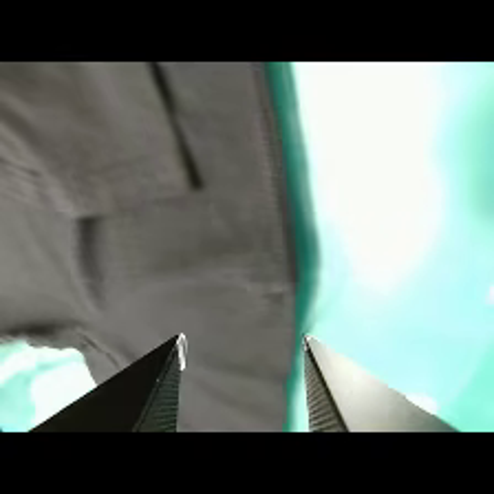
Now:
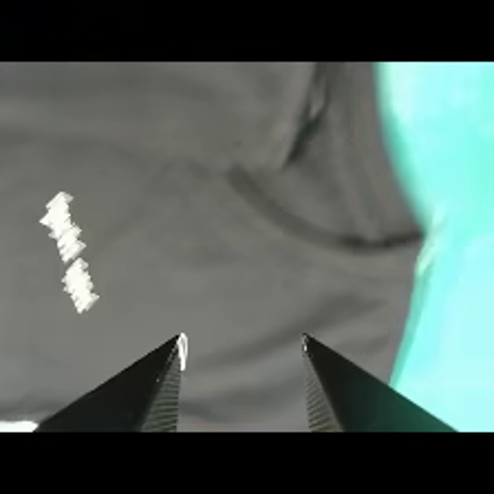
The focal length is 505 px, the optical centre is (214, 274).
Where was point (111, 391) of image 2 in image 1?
on the gripper
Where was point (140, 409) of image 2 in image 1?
on the gripper
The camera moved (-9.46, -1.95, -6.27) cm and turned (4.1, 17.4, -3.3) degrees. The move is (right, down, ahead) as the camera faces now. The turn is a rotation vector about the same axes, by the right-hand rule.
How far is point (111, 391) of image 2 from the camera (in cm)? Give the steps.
Same point in image 1: it moves with the camera, so can't triangulate
Estimated depth ≈ 12.4 cm
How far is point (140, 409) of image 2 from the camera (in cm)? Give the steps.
Same point in image 1: it moves with the camera, so can't triangulate
Estimated depth ≈ 12.1 cm
